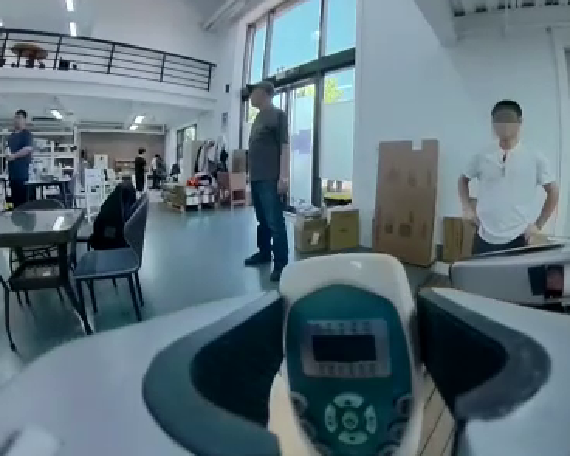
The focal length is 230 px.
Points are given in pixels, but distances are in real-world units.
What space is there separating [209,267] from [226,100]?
3.91 m

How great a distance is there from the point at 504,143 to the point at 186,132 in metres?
6.65

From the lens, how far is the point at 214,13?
161.52 inches

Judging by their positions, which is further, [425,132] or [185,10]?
[185,10]

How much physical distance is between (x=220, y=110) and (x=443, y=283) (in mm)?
5241

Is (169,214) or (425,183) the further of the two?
(169,214)

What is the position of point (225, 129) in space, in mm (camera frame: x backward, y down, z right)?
(-4825, -2041, -1349)

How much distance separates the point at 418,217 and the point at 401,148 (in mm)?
712

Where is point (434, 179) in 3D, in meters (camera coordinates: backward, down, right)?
(-1.797, -0.405, 1.334)

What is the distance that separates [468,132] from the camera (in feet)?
5.22

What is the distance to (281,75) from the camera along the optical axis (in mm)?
3625

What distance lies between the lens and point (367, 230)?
8.459 ft

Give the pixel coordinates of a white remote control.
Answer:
(344, 385)

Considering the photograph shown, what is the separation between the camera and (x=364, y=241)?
2.62 meters

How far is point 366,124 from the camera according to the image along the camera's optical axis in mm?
2387

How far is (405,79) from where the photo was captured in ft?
6.25

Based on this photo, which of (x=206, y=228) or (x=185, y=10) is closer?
(x=206, y=228)

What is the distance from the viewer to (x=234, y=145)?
4800 millimetres
